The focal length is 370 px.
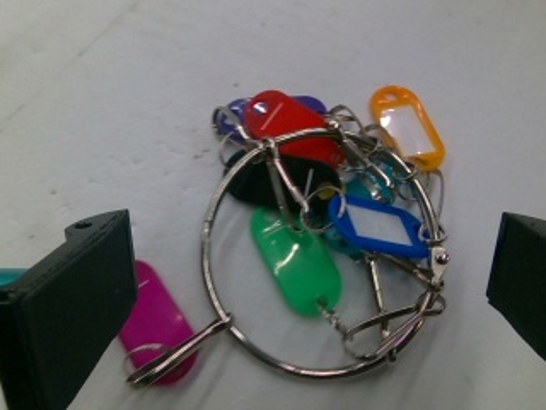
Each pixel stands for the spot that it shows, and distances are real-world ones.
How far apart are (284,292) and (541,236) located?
8.0 centimetres

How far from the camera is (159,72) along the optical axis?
18.1 centimetres

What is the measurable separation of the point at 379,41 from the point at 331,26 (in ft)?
0.09

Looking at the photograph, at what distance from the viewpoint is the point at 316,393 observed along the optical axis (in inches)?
4.83

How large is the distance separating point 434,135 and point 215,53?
0.11 meters

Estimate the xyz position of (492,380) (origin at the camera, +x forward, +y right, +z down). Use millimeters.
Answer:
(123, 74, 59)

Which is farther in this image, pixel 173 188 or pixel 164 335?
pixel 173 188

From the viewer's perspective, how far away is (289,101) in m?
0.15

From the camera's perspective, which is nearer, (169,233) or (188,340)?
(188,340)

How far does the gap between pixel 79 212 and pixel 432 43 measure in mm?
183

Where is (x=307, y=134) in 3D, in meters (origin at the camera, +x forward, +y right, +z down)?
(0.141, 0.013, -0.027)

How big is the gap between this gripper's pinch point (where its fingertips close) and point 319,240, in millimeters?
26

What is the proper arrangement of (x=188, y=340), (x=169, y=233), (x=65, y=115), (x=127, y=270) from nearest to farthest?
1. (x=127, y=270)
2. (x=188, y=340)
3. (x=169, y=233)
4. (x=65, y=115)

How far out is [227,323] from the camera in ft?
0.42

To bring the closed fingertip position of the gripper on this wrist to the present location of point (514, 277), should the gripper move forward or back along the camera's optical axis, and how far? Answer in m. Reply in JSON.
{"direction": "back", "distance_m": 0.026}

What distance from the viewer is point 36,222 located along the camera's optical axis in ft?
0.49

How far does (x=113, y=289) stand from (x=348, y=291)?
0.08m

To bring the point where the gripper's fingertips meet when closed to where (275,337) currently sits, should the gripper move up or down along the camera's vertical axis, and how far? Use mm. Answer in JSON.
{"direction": "down", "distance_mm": 39}

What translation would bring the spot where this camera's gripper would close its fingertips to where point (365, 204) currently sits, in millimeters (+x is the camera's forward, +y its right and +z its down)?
(18, 23, -8)

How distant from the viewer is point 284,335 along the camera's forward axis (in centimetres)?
13.0

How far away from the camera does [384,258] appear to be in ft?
0.42

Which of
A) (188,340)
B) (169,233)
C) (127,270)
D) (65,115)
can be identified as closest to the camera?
(127,270)

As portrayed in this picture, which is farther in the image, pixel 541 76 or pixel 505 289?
pixel 541 76

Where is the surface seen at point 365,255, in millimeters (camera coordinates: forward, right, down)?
(131, 33, 18)

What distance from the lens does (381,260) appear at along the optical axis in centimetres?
13.8

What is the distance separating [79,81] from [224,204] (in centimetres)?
10.0

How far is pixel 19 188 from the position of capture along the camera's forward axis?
157 mm
